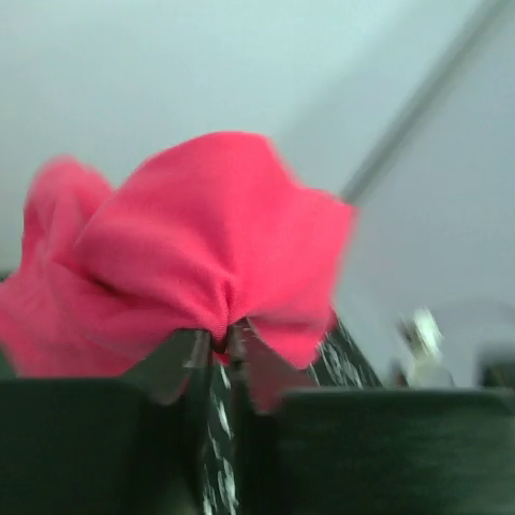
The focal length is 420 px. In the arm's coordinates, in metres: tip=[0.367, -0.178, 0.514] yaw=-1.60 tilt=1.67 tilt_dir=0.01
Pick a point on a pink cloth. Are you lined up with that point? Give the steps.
Pink cloth: at (210, 238)
Going straight down, the gripper lands at: (220, 315)
Error right in the picture ≈ -0.016 m
Error up in the picture ≈ 0.001 m
Picture right, in the arm's axes = (cos(yaw), sin(yaw)) = (cos(-1.60), sin(-1.60)) = (-0.029, -1.000)
Picture up, in the arm's axes = (-sin(yaw), cos(yaw)) = (1.000, -0.029)
Move = error right · picture right + error up · picture up = -0.016 · (-0.029, -1.000) + 0.001 · (1.000, -0.029) = (0.001, 0.016) m
New position = tip + move = (0.367, -0.178) + (0.001, 0.016) = (0.368, -0.162) m
Length of the move = √(0.001² + 0.016²) = 0.016 m
Lined up (within 0.02 m)? 0.016 < 0.02, so yes
